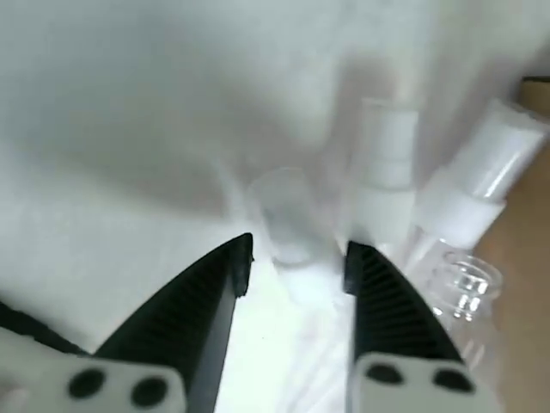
Under 4 centimetres from the camera, the spot at pixel (145, 359)? Write 1 for yes and 0 for no. 0
Under 30 centimetres from the camera, the spot at pixel (21, 291)? Write 1 for yes and 0 for no. 1
Under 7 centimetres from the camera, the spot at pixel (479, 95)? Write 1 for yes and 0 for no. 0
Under 6 centimetres from the camera, the spot at pixel (264, 296)? Write 1 for yes and 0 for no. 0
